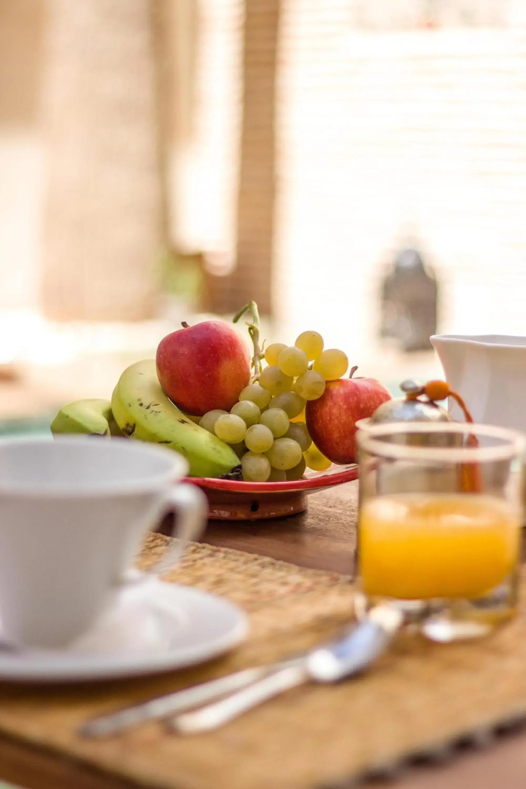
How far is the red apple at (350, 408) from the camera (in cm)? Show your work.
Edge pixels: (347, 378), (347, 465)
Real size: about 6.5 cm
Apparent size = 465 - 378 = 87 px
Focal length: about 1810 px
Depth = focal length * real size / apparent size = 1810 * 6.5 / 87 = 135.2 cm
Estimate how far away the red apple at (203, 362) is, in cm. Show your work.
Edge pixels: (200, 322), (200, 416)
Real size: about 7.1 cm
Apparent size = 416 - 322 = 94 px
Depth = focal length * real size / apparent size = 1810 * 7.1 / 94 = 136.7 cm
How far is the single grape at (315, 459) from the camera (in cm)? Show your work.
Edge pixels: (308, 447), (328, 468)
Real size: about 2.3 cm
Apparent size = sqrt((328 - 308)^2 + (468 - 447)^2) = 29 px
Depth = focal length * real size / apparent size = 1810 * 2.3 / 29 = 143.6 cm
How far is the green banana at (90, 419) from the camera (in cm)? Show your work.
Edge pixels: (50, 430), (120, 430)
Real size: about 5.2 cm
Apparent size = 120 - 50 = 70 px
Depth = focal length * real size / apparent size = 1810 * 5.2 / 70 = 134.5 cm
